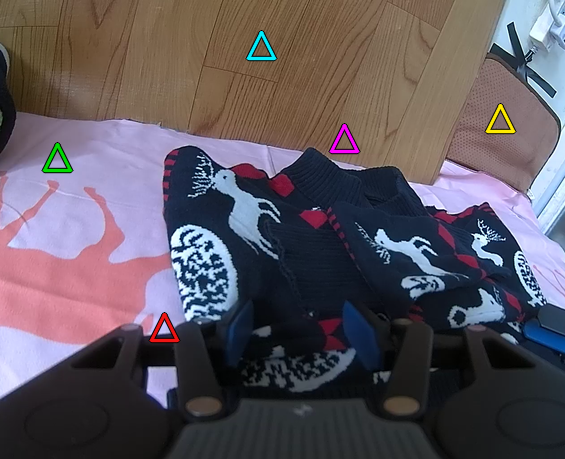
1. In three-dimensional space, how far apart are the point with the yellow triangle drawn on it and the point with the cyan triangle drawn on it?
41.6 cm
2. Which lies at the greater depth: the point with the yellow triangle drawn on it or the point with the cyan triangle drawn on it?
The point with the yellow triangle drawn on it
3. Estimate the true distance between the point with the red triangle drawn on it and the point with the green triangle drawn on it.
19.5 cm
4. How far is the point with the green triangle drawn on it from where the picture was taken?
24.3 cm
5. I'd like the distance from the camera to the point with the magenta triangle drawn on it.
43.8 cm
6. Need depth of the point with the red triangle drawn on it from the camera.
16.2 cm
